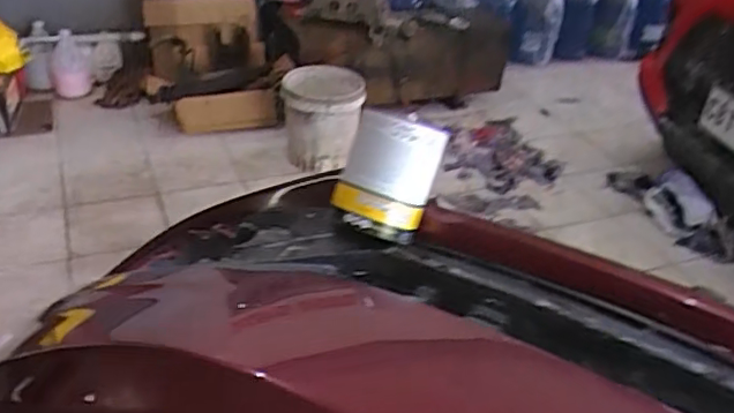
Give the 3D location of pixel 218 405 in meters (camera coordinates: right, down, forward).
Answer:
(-0.127, 0.170, 0.578)

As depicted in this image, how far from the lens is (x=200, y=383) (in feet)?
1.919

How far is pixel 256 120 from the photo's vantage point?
107.11 inches

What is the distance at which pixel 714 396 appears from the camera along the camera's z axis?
0.608m

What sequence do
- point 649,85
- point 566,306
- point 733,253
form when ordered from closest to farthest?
point 566,306 < point 733,253 < point 649,85

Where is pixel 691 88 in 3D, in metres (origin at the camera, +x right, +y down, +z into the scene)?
(1.071, -0.390, 2.227)

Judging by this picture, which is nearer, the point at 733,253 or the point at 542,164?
the point at 733,253

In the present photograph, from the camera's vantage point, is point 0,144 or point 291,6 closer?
point 0,144

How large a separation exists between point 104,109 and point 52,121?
0.202 m

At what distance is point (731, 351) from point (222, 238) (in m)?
0.635

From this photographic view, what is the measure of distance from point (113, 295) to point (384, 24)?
7.760ft

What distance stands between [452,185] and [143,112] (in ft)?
4.082

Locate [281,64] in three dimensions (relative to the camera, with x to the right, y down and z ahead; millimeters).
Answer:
(-355, -588, 2785)

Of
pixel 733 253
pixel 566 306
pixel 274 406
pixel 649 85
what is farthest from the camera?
pixel 649 85

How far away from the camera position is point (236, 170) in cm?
249.5

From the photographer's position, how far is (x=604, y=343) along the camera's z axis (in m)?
0.639

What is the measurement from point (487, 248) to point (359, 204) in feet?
0.501

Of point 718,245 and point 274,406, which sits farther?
point 718,245

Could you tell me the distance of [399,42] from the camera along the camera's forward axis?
113.96 inches

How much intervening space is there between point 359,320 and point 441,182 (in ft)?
5.644

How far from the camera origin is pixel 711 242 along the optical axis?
2301 mm

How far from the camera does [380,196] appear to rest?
725 millimetres

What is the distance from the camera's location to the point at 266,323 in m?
0.821
